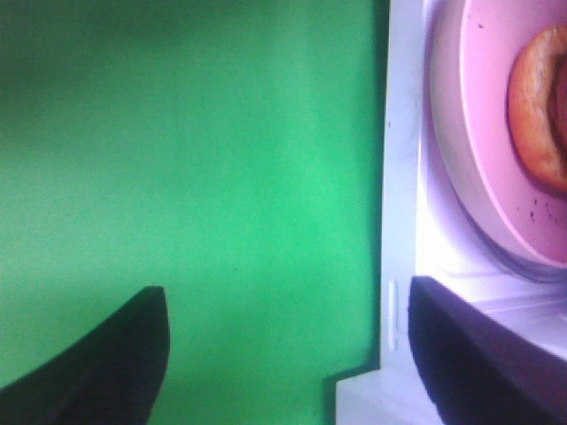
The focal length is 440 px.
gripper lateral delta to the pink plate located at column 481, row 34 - right 12.7 cm
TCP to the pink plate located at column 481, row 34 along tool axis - 19.2 cm
